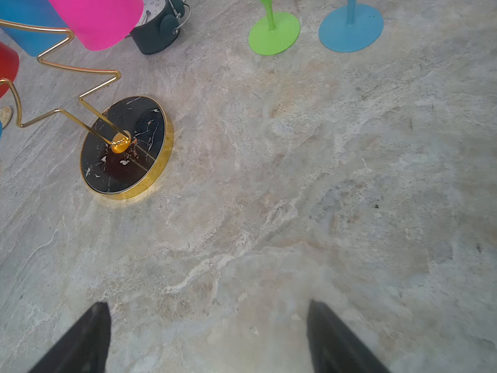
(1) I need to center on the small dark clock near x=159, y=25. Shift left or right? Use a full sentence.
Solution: With respect to the fingers, the small dark clock near x=159, y=25 is located on the left.
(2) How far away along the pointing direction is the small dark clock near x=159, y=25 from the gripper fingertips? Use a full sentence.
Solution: Along where the gripper points, the separation between its tips and the small dark clock near x=159, y=25 is 42.7 centimetres.
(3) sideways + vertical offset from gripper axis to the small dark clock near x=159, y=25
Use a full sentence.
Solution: Aligning the claw with the small dark clock near x=159, y=25 in the gripper frame takes 7.3 centimetres to the left and 7.0 centimetres up.
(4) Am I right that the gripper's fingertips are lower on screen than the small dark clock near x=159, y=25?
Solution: Yes.
